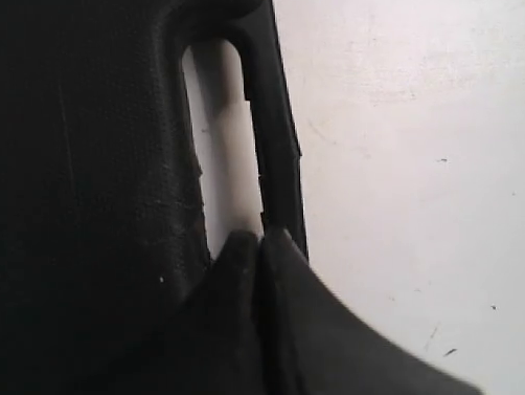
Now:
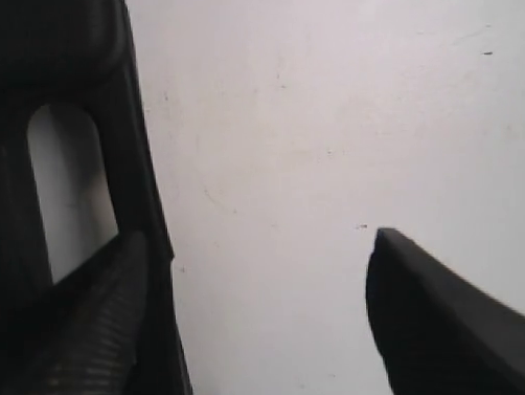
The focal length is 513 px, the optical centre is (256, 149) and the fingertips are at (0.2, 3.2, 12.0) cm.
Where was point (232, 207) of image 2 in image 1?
[333, 139]
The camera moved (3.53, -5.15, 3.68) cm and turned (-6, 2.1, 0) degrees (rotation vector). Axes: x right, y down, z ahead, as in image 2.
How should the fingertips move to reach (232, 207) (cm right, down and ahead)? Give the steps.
In image 1: (333, 139)
Lens distortion: small
Without the rotation = (333, 139) rotated by (6, -2.1, 0) degrees = (314, 85)
Parallax in y = 85 − 207 = -122 px
Pixels from centre = 85 − 149 = -64 px
Depth = (focal length × move down − pixels from centre × move ahead) ÷ parallax = (513 × (-5.15) − (-64) × 3.68) ÷ (-122) = (-2641.95 − (-235.52)) ÷ (-122) = -2406.43 ÷ (-122) = 19.7 cm
Right of the camera = (x − centre x) × depth ÷ focal length = (232 − 256) × 19.7 ÷ 513 = -0.9 cm
Down from the camera = (y − centre y) × depth ÷ focal length = (207 − 149) × 19.7 ÷ 513 = 2.2 cm
From the fingertips = (right, down, depth) − fingertips = (-0.9, 2.2, 19.7) − (0.2, 3.2, 12.0) = (-1.1, -1.0, 7.7) cm
Between the fingers? no
